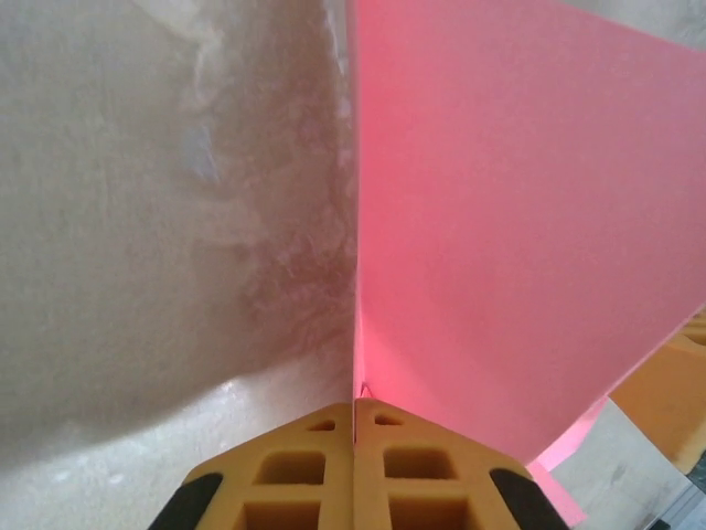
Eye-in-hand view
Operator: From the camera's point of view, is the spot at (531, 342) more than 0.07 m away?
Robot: Yes.
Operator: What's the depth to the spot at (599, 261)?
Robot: Roughly 0.097 m.
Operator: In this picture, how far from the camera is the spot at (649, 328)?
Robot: Roughly 0.096 m.
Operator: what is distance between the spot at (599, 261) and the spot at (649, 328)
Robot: Roughly 0.019 m.
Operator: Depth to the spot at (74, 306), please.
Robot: Roughly 0.077 m.
